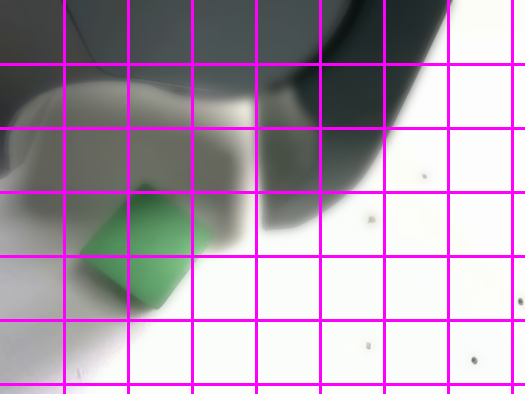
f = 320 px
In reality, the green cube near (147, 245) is 4.1 cm wide.
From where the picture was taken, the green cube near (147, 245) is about 14.0 cm away.
